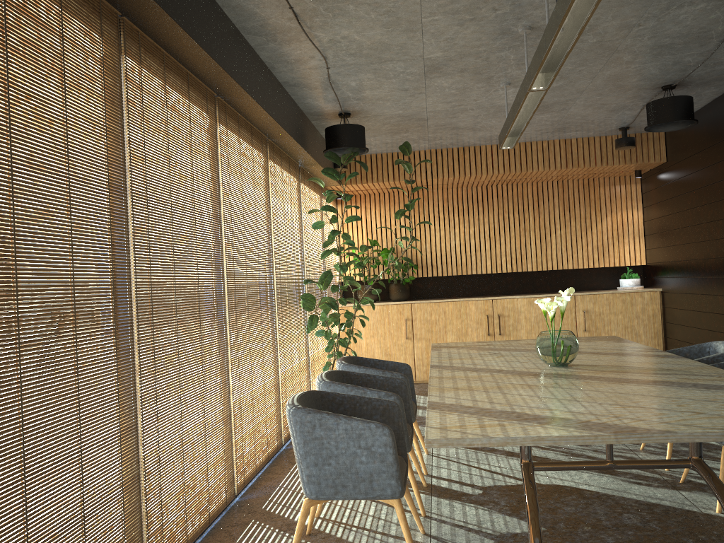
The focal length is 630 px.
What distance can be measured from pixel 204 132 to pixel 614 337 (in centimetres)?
423

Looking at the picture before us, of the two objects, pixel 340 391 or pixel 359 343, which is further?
pixel 359 343

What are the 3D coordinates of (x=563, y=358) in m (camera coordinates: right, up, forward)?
(1.38, -0.60, 4.30)

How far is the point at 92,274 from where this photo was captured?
2906 millimetres

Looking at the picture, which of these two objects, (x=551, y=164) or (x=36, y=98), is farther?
(x=551, y=164)

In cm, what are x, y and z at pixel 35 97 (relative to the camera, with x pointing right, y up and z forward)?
(-133, 71, 256)

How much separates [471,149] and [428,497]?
580 cm

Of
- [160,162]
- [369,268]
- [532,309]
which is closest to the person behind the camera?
[160,162]

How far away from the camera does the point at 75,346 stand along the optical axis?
2.74 metres

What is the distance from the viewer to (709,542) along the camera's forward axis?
3569 millimetres

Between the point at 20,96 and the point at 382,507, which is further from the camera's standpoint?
the point at 382,507

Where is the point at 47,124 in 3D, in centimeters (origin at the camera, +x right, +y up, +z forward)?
(-132, 61, 263)

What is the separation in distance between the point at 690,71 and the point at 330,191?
385cm

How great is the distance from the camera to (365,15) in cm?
448

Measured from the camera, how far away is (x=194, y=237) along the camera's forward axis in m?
4.17

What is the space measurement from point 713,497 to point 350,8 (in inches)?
164

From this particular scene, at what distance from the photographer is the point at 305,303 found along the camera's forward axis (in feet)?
24.3

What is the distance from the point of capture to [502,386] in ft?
12.1

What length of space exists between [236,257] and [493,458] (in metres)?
2.80

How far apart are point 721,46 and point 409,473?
457cm

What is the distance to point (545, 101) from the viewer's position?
6.97 metres

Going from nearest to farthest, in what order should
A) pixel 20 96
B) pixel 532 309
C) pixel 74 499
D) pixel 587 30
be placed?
pixel 20 96
pixel 74 499
pixel 587 30
pixel 532 309

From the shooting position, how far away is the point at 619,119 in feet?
26.3
